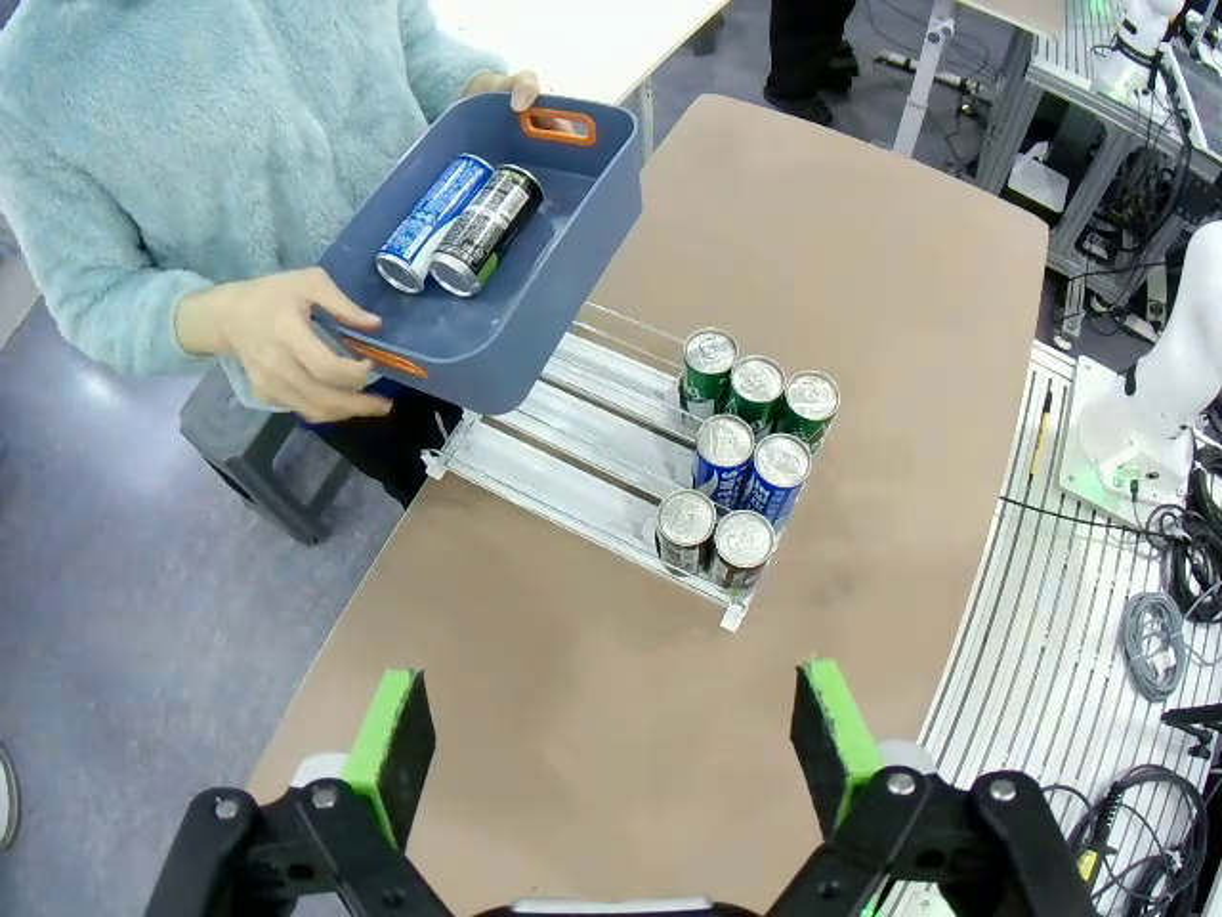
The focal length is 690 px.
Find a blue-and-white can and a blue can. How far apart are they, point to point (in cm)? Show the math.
Blue-and-white can: at (783, 457), depth ≈ 58.6 cm
Blue can: at (722, 440), depth ≈ 59.7 cm
Gap across the image ≈ 5.5 cm
Depth gap = 59.7 - 58.6 = 1.1 cm
Total distance = √(gap across the image² + depth gap²) = √(5.5² + 1.1²) = 5.6 cm
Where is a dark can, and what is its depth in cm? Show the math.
Location: (684, 514)
Opposite edges: (657, 525), (711, 536)
Size in the image = √((711 - 657)² + (536 - 525)²) = 55 px
Actual size ≈ 4.8 cm
Distance = focal length × actual size / size in the image = 690 × 4.8 / 55 = 60.2 cm
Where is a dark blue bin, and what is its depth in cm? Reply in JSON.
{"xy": [440, 329], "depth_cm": 56.4}
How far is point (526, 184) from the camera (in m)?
0.572
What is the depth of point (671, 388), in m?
0.776
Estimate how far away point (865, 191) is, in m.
0.892
